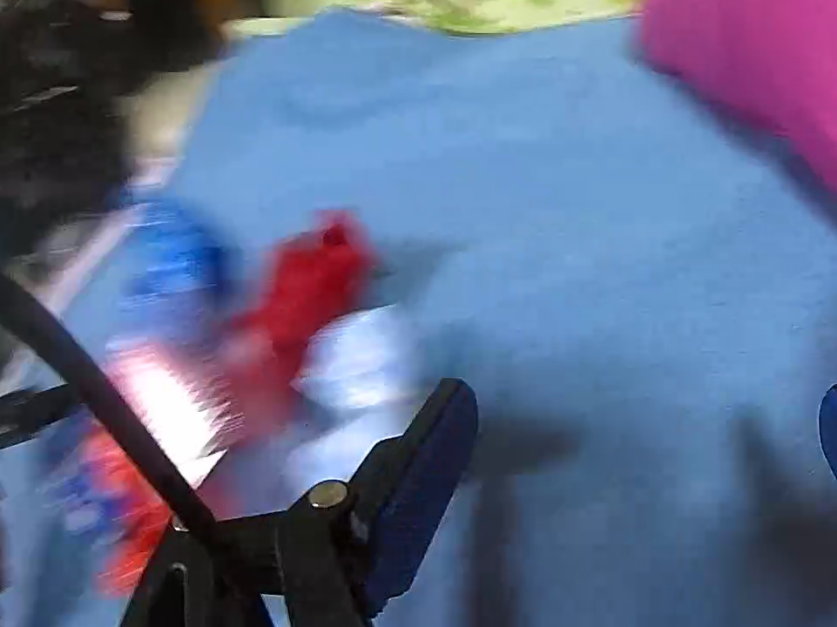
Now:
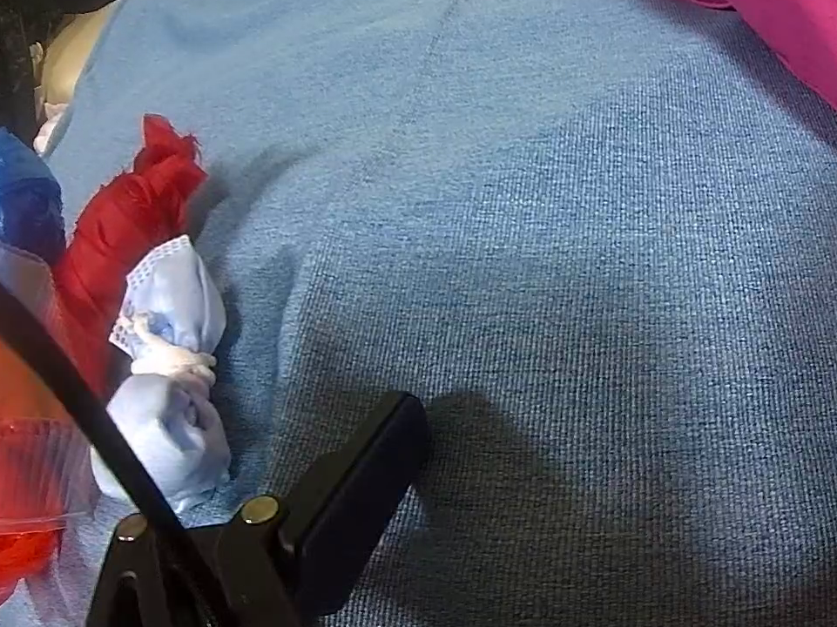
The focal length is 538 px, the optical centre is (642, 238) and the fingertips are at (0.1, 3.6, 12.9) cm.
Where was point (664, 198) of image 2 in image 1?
[734, 285]
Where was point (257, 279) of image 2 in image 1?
[438, 343]
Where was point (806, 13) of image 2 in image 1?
out of view
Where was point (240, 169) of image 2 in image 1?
[388, 250]
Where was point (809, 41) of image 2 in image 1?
out of view
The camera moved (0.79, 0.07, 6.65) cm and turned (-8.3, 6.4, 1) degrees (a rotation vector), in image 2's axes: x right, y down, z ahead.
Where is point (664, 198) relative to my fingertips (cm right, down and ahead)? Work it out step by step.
In image 1: (734, 285)
Lens distortion: too large to triangulate
Depth by eye: about 15.3 cm
Right of the camera = (x - centre x) * depth / focal length = (664 - 642) * 15.3 / 538 = 0.6 cm
Down from the camera = (y - centre y) * depth / focal length = (198 - 238) * 15.3 / 538 = -1.1 cm
From the fingertips = (right, down, depth) - fingertips = (0.6, -1.1, 15.3) - (0.1, 3.6, 12.9) = (0.5, -4.7, 2.4) cm
Between the fingers? no
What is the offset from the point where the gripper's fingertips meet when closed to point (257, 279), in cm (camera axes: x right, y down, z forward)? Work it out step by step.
In image 1: (438, 343)
Lens distortion: too large to triangulate
Depth by eye: about 13.9 cm
Right of the camera: about -12.3 cm
Down from the camera: about 1.3 cm
From the fingertips = (right, down, depth) - fingertips = (-12.3, 1.3, 13.9) - (0.1, 3.6, 12.9) = (-12.4, -2.3, 1.0) cm
Between the fingers? no
